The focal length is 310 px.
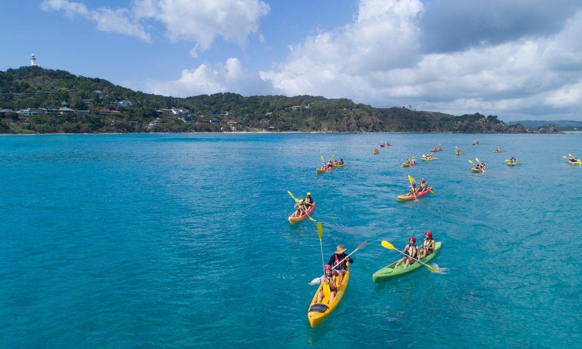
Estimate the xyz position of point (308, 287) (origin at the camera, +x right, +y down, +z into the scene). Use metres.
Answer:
(0.90, 5.69, 15.81)

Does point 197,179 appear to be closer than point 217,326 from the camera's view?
No

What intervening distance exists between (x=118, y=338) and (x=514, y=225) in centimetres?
2822

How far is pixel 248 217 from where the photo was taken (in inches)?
1085

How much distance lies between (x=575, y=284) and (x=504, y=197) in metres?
20.5

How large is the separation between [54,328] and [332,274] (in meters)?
11.6

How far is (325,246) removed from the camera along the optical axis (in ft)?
69.2

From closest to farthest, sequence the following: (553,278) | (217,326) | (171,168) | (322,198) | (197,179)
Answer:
(217,326)
(553,278)
(322,198)
(197,179)
(171,168)

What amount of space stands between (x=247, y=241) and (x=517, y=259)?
17.1 metres

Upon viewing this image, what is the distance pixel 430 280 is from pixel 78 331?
1648cm

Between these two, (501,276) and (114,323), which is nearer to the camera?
(114,323)

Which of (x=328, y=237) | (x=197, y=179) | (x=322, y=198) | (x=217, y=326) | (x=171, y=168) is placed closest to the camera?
(x=217, y=326)

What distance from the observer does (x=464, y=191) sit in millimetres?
37656

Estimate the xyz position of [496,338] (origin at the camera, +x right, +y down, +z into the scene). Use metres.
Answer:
(8.05, 6.46, 12.29)

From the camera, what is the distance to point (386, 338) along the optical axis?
12195mm

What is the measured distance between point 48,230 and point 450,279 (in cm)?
2797

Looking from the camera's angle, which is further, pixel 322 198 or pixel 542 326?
pixel 322 198

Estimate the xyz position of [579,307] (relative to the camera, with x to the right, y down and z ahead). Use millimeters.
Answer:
(13230, 6101, 14359)

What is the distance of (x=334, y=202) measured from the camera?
32.8 meters

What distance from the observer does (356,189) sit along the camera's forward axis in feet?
128

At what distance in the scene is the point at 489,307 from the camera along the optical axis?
14.2 m

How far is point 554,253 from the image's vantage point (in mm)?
20172

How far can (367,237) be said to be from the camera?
22594 millimetres
